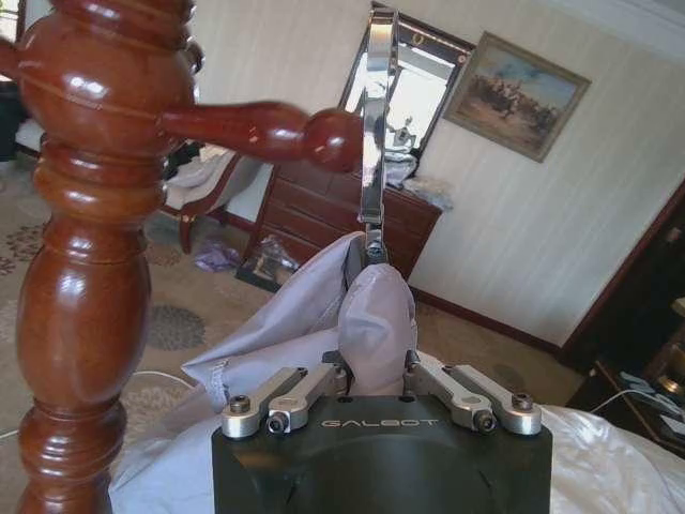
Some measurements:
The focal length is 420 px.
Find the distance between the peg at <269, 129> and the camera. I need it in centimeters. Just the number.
19
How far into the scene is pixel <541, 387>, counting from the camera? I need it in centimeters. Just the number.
304
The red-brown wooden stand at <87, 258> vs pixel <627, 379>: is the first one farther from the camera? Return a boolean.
False
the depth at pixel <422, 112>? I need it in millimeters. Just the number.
3046
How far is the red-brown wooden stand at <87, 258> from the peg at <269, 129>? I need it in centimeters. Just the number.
15
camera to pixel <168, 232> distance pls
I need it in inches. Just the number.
117
